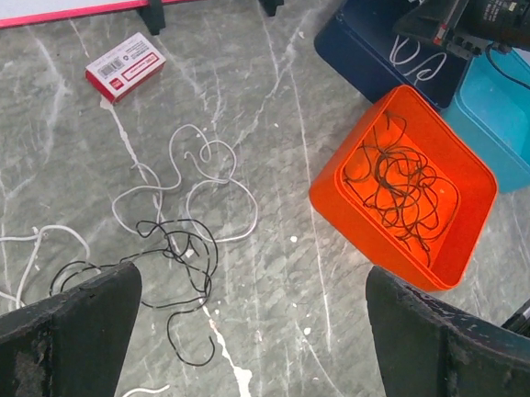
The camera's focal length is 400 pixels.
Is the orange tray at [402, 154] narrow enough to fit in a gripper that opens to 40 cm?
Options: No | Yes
Yes
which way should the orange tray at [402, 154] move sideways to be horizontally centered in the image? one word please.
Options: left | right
left
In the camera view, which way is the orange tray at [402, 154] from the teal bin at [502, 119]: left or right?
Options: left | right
left
